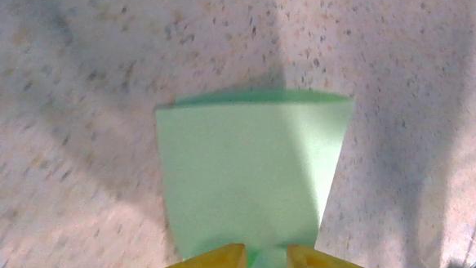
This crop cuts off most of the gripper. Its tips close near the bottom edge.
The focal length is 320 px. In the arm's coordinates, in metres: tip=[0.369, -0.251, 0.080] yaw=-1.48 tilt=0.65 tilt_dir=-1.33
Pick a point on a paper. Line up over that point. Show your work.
Paper: at (249, 158)
Where the gripper would land: (174, 174)
Error right in the picture ≈ 0.040 m
Error up in the picture ≈ -0.002 m
Picture right, in the arm's axes = (cos(yaw), sin(yaw)) = (cos(-1.48), sin(-1.48)) = (0.091, -0.996)
Picture up, in the arm's axes = (-sin(yaw), cos(yaw)) = (0.996, 0.091)
Move = error right * picture right + error up * picture up = 0.040 * (0.091, -0.996) + (-0.002) * (0.996, 0.091) = (0.002, -0.040) m
Target = tip + move = (0.369, -0.251) + (0.002, -0.040) = (0.371, -0.291) m
Length of the move = sqrt(0.002^2 + (-0.040)^2) = 0.040 m
Lined up before the move (within 0.02 m)? 0.040 >= 0.02, so no
